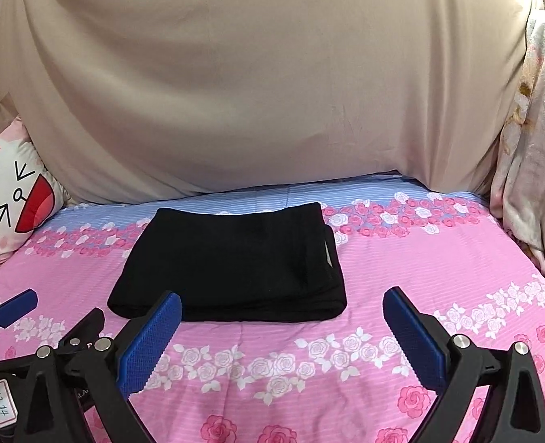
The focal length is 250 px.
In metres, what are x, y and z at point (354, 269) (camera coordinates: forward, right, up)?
(0.354, 0.123, -0.072)

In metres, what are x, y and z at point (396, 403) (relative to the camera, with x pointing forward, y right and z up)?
(0.179, 0.124, -0.186)

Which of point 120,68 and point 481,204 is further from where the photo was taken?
point 481,204

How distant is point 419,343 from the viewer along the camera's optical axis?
0.238 ft

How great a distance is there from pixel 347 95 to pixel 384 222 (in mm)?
246

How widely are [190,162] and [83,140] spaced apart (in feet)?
1.021

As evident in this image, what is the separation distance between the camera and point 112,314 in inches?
11.86

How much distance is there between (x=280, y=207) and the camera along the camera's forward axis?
51.8cm

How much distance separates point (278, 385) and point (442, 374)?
21.0 centimetres

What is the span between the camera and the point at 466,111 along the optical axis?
0.367m

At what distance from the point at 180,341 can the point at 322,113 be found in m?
0.419

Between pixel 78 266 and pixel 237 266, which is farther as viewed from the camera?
pixel 78 266

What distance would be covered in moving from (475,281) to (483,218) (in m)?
0.222

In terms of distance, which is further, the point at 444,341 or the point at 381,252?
the point at 381,252

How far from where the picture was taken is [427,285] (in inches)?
11.95

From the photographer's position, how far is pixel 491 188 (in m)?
0.406

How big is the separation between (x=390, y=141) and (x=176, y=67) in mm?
435

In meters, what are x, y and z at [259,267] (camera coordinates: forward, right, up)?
(0.311, -0.017, -0.058)

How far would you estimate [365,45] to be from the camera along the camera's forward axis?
0.320 metres

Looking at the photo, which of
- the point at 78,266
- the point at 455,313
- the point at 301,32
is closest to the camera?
the point at 455,313

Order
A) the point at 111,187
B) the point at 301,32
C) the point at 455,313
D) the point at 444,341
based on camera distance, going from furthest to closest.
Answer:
the point at 111,187, the point at 301,32, the point at 455,313, the point at 444,341

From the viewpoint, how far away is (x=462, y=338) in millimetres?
61

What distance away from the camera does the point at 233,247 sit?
0.346 m
